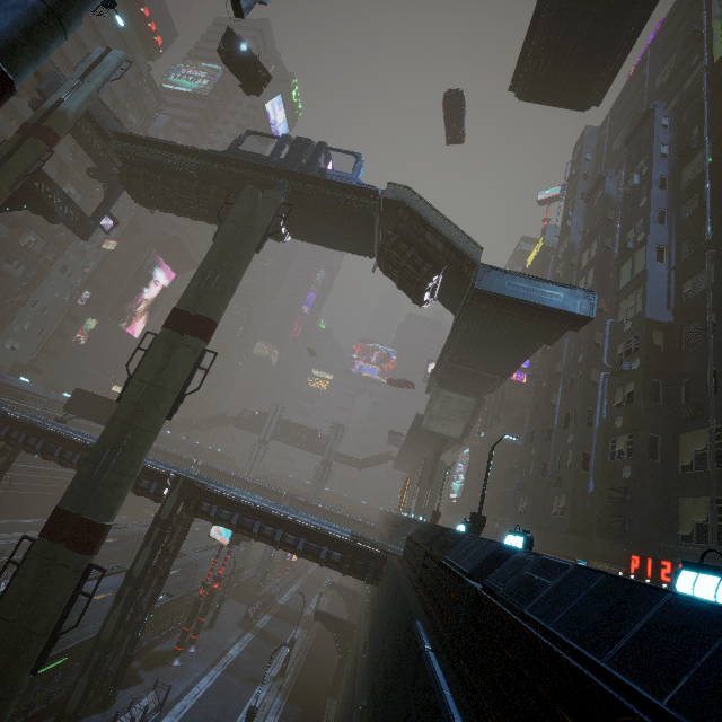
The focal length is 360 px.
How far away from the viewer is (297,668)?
3020 centimetres

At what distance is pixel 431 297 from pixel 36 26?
18.8 meters

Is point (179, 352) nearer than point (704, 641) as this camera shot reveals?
No

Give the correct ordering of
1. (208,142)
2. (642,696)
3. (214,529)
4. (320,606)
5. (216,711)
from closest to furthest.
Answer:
(642,696) < (216,711) < (214,529) < (320,606) < (208,142)

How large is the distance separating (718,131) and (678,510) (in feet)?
71.1

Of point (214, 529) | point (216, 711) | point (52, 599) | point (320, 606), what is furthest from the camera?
point (320, 606)

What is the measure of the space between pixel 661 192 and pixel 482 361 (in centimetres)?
1556

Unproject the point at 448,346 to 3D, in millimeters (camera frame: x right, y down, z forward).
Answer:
(6906, -1114, 28516)

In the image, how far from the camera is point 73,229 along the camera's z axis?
85.8 ft

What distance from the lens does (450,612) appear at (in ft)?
23.3

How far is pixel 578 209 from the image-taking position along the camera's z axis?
38312 millimetres

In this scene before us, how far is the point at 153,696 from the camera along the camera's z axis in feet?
66.8

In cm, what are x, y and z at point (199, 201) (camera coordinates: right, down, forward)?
(-1061, -1046, 2366)

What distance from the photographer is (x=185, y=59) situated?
74625 millimetres

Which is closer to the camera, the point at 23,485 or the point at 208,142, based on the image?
the point at 23,485

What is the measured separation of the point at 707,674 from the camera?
232 centimetres

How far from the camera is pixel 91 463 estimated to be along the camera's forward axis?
14.2 meters

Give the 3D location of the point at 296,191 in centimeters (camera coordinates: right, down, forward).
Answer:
(-393, -1029, 2188)

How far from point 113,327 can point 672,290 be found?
231 ft

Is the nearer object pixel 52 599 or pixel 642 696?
pixel 642 696

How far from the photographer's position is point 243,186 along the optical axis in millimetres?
22734

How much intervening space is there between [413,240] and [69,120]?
23.1m

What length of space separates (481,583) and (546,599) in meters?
2.67
